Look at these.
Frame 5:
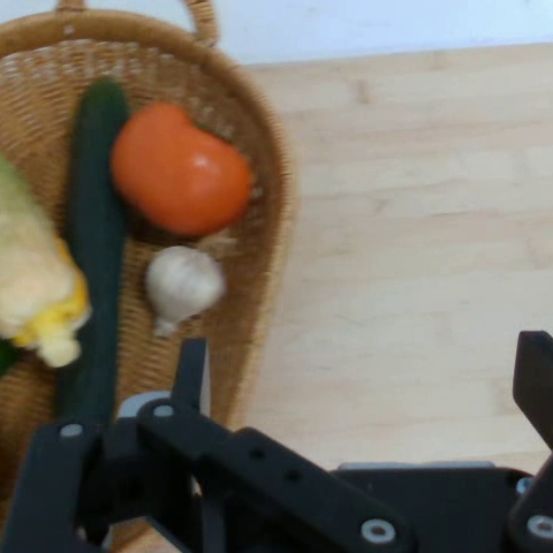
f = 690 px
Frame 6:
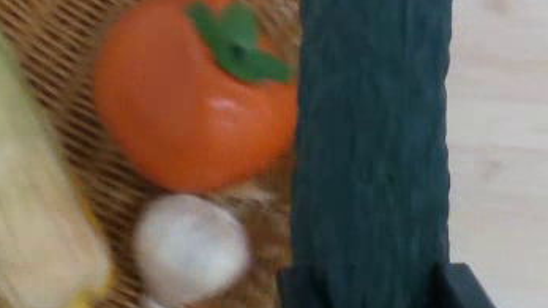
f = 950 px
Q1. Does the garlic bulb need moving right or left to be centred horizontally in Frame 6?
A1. right

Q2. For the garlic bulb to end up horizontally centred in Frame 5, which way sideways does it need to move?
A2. right

